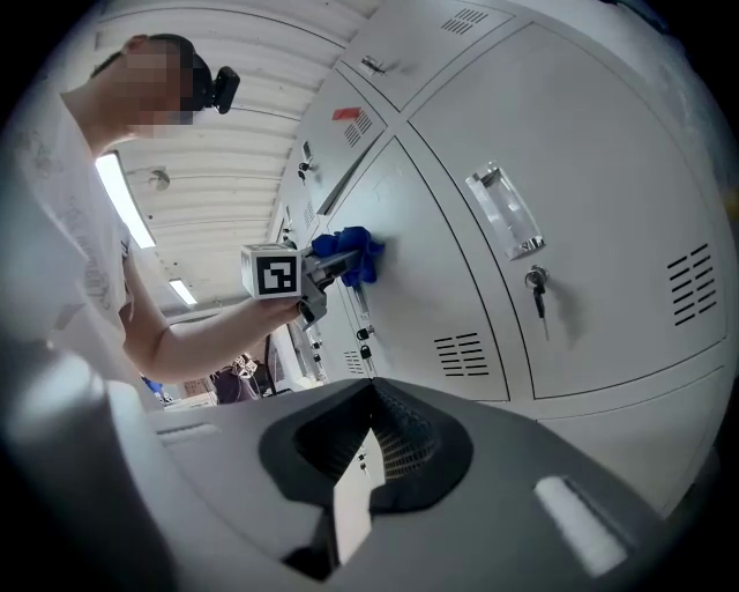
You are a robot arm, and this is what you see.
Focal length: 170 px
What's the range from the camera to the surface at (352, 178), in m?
0.313 meters
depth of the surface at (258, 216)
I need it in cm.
209.5 centimeters
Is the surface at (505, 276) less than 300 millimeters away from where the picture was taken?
Yes
